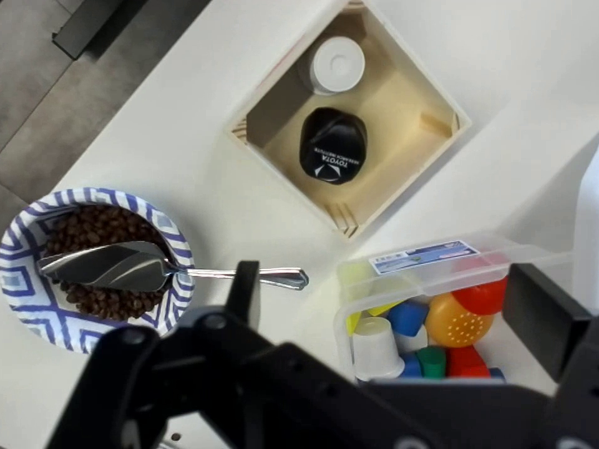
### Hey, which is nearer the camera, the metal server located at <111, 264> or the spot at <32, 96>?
The metal server located at <111, 264>

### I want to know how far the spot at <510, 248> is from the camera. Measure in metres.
Around 0.387 metres

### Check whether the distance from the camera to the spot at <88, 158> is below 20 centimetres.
No

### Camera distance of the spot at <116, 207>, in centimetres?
Around 37.2 centimetres

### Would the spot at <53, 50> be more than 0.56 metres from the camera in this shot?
Yes

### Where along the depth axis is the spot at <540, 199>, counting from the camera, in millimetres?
Around 441 millimetres

